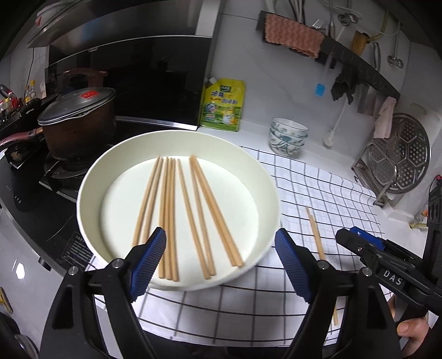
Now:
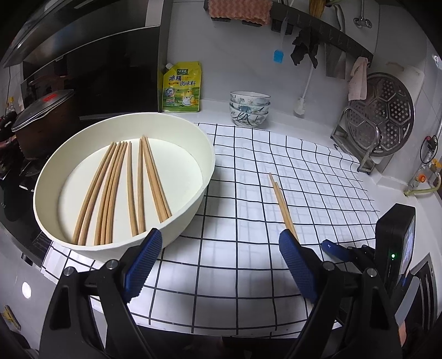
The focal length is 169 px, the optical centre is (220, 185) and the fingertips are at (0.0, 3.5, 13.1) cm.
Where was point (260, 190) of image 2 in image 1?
[300, 222]
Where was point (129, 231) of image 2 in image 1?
[195, 258]
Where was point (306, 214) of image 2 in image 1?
[333, 246]
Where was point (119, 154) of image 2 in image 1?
[170, 171]
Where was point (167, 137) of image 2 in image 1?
[217, 161]
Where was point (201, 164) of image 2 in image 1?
[255, 195]
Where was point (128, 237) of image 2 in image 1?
[194, 263]
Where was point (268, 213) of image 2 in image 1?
[306, 243]
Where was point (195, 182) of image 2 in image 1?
[251, 214]
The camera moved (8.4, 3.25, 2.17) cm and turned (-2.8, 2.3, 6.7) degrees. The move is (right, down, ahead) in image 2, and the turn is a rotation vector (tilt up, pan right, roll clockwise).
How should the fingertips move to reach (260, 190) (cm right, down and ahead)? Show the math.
Match in image 1: (300, 222)
Lens distortion: too large to triangulate
Depth by eye ≈ 30.4 cm
Right of the camera = (x - centre x) · depth / focal length = (260 - 220) · 30.4 / 169 = 7.2 cm
Down from the camera = (y - centre y) · depth / focal length = (190 - 185) · 30.4 / 169 = 0.9 cm
From the fingertips = (right, down, depth) - fingertips = (7.2, 0.9, 30.4) - (0.0, 3.5, 13.1) = (7.2, -2.6, 17.3) cm
Would the fingertips close on that exact spot? no
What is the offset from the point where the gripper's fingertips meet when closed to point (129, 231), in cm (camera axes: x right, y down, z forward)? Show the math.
Match in image 1: (195, 258)
Lens distortion: too large to triangulate
Depth by eye ≈ 18.4 cm
Right of the camera ≈ -11.4 cm
Down from the camera ≈ 5.8 cm
From the fingertips = (right, down, depth) - fingertips = (-11.4, 5.8, 18.4) - (0.0, 3.5, 13.1) = (-11.4, 2.3, 5.3) cm
Would the fingertips close on that exact spot? no
